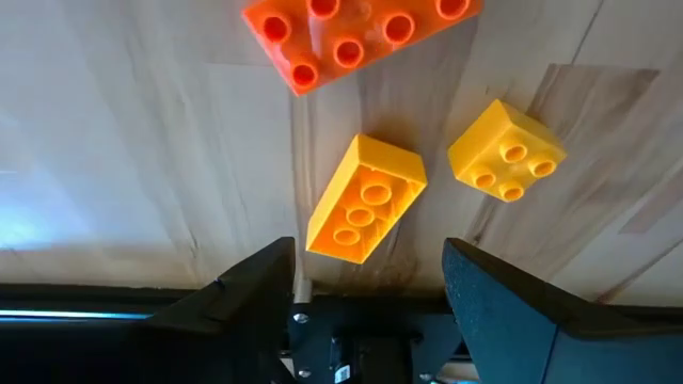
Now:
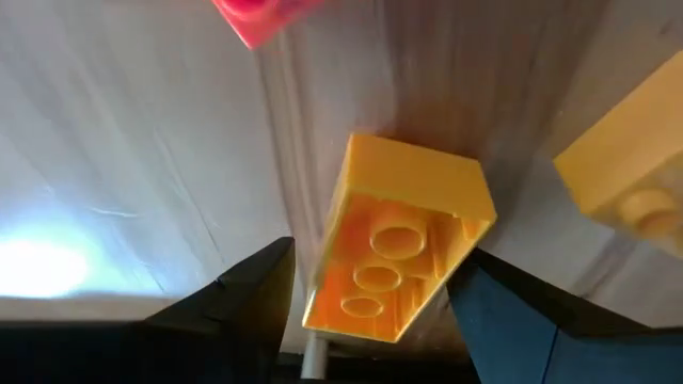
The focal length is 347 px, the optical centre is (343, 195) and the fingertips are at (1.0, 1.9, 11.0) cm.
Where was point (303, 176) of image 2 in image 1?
[307, 158]
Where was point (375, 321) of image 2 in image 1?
[351, 247]
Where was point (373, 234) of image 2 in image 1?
[363, 189]
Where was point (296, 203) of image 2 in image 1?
[300, 175]
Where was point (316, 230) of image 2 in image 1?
[311, 192]
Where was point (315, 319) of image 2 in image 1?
[315, 245]
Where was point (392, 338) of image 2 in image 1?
[360, 260]
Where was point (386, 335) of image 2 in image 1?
[357, 257]
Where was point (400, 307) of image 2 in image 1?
[368, 238]
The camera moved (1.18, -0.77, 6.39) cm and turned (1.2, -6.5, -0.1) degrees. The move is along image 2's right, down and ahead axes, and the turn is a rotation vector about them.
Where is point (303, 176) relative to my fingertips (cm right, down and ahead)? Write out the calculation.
Match in image 1: (307, 158)
Lens distortion: small
Corrected for the turn = (307, 158) rotated by (-1.2, 6.5, 0.1) degrees = (347, 165)
Parallax in x = 347 - 303 = 44 px
Pixels from centre = 347 - 343 = 4 px
Depth = (focal length * move right - pixels from centre * move ahead) / parallax = (347 * 1.18 - 4 * 6.39) / 44 = (409.46 - 25.56) / 44 = 383.9 / 44 = 8.7 cm
Right of the camera = (x - centre x) * depth / focal length = (303 - 343) * 8.7 / 347 = -1.0 cm
Down from the camera = (y - centre y) * depth / focal length = (176 - 195) * 8.7 / 347 = -0.5 cm
Offset = (right, down, depth) - fingertips = (-1.0, -0.5, 8.7) - (1.0, 1.9, 11.0) = (-2.0, -2.4, -2.3) cm
Between the fingers? no
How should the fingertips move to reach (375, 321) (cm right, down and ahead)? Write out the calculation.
Match in image 1: (351, 247)
Lens distortion: small
Corrected for the turn = (351, 247) rotated by (-1.2, 6.5, 0.1) degrees = (391, 255)
Parallax in y = 255 - 321 = -66 px
Pixels from centre = 255 - 195 = 60 px
Depth = (focal length * move down - pixels from centre * move ahead) / parallax = (347 * (-0.77) - 60 * 6.39) / (-66) = (-267.19 - 383.4) / (-66) = -650.59 / (-66) = 9.9 cm
Right of the camera = (x - centre x) * depth / focal length = (375 - 343) * 9.9 / 347 = 0.9 cm
Down from the camera = (y - centre y) * depth / focal length = (321 - 195) * 9.9 / 347 = 3.6 cm
Offset = (right, down, depth) - fingertips = (0.9, 3.6, 9.9) - (1.0, 1.9, 11.0) = (-0.1, 1.7, -1.1) cm
Between the fingers? maybe
